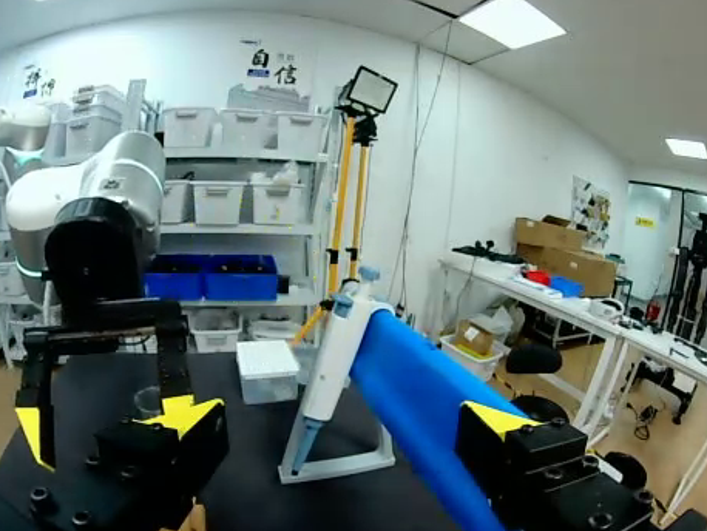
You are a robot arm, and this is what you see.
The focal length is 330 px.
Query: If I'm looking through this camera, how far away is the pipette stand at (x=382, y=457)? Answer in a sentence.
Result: Looking through the camera, the pipette stand at (x=382, y=457) is about 40.4 centimeters away.
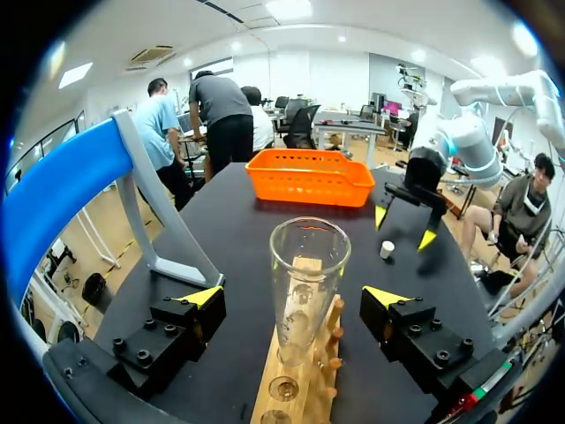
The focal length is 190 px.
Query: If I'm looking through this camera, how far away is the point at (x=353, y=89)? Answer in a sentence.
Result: Looking through the camera, the point at (x=353, y=89) is about 388.5 centimeters away.
